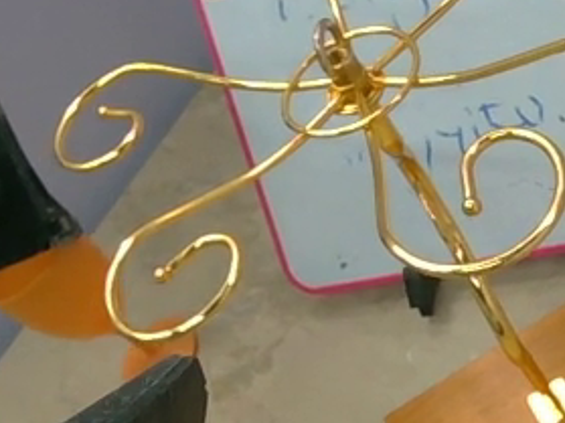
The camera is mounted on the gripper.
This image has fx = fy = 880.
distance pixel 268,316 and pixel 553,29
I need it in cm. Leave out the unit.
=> 33.2
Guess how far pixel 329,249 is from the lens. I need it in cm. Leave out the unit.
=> 68.0
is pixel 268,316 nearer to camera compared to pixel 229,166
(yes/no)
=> Yes.
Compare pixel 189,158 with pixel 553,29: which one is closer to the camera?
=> pixel 553,29
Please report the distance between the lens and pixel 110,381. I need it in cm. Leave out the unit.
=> 79.3
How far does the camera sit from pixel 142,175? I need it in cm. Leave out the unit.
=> 96.3
